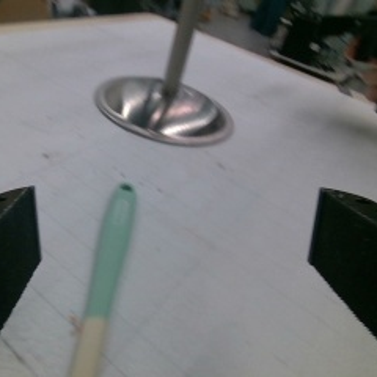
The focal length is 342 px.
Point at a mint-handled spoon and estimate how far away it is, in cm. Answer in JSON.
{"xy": [110, 260], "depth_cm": 19.4}
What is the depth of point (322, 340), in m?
0.183
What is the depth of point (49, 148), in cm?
26.7
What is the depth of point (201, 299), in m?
0.187
